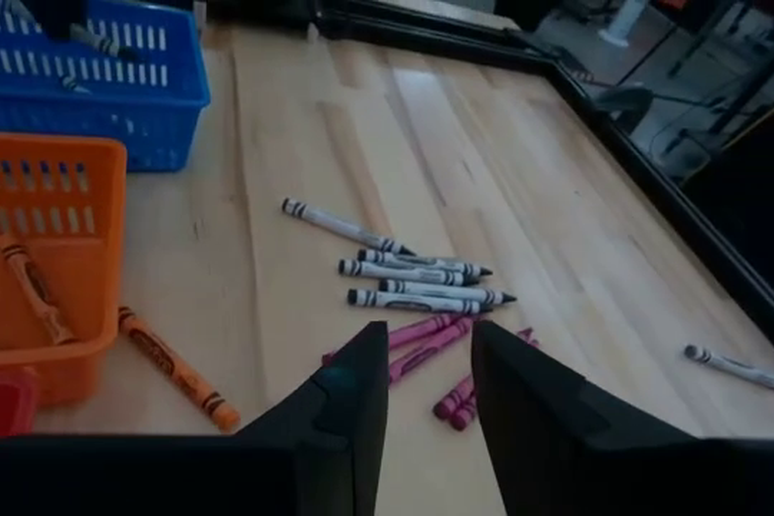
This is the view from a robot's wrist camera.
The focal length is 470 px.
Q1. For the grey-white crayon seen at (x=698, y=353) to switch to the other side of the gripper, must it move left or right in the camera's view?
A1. Left

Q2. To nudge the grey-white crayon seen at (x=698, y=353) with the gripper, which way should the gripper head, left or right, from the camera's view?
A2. Right

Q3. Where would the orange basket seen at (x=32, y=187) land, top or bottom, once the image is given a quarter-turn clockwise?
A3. Top

